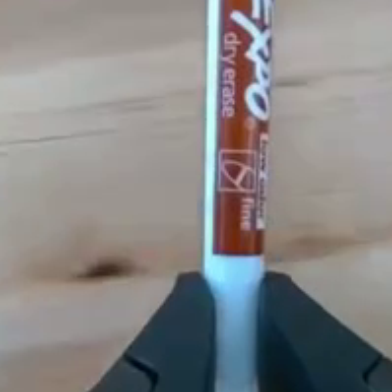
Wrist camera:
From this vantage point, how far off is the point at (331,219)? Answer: I'd say 13.1 cm.
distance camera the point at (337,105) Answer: Approximately 12.9 cm.
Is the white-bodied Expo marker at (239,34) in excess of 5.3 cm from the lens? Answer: Yes
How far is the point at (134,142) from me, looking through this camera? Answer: Looks like 13.0 cm.
